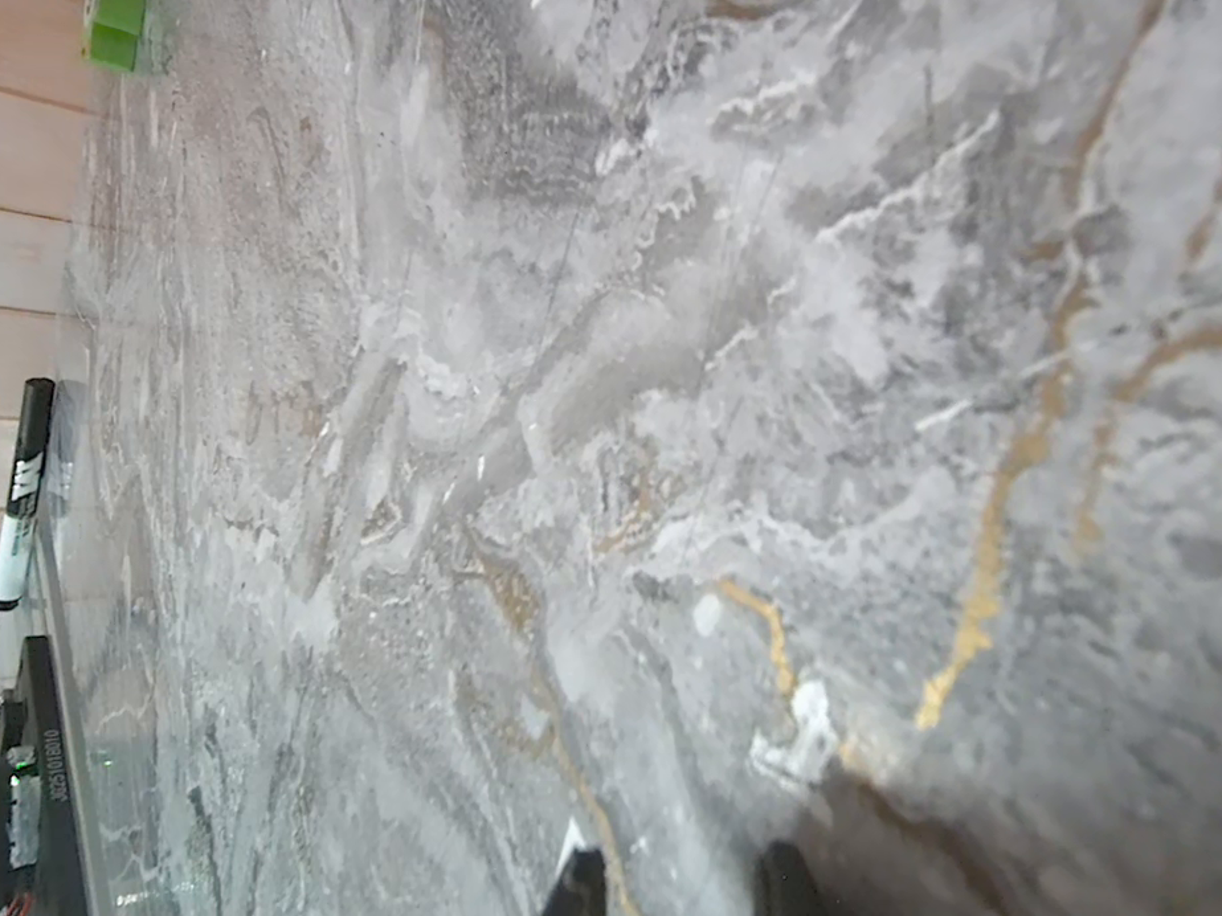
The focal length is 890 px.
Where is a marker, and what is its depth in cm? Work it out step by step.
Location: (41, 385)
Edge pixels: (4, 610), (43, 378)
Apparent size = √((43 - 4)² + (610 - 378)²) = 235 px
Actual size ≈ 14.4 cm
Distance from the camera = focal length · actual size / apparent size = 890 · 14.4 / 235 = 54.5 cm
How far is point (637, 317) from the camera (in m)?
0.126
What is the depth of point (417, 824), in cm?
16.1
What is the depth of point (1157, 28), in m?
0.076
